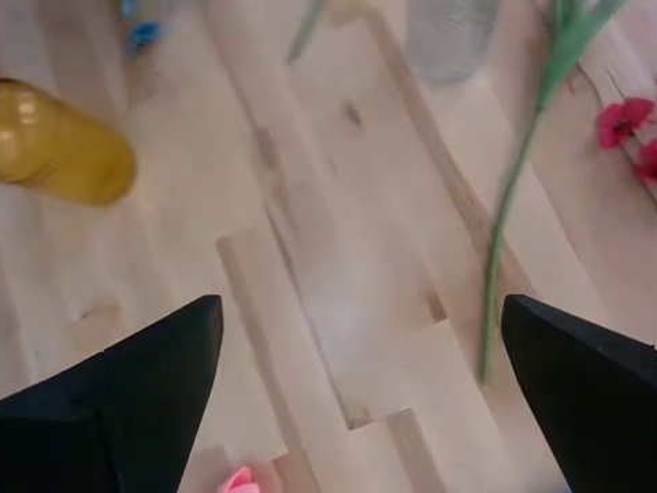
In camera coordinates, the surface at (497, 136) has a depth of thirty centimetres.
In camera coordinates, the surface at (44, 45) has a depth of thirty-eight centimetres.
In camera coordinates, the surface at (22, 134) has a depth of twenty-five centimetres.
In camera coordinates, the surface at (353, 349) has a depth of thirty centimetres.
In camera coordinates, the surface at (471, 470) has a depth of twenty-eight centimetres.
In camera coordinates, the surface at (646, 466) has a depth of seven centimetres.
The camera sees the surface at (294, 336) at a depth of thirty-one centimetres.
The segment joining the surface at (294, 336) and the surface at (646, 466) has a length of twenty-five centimetres.
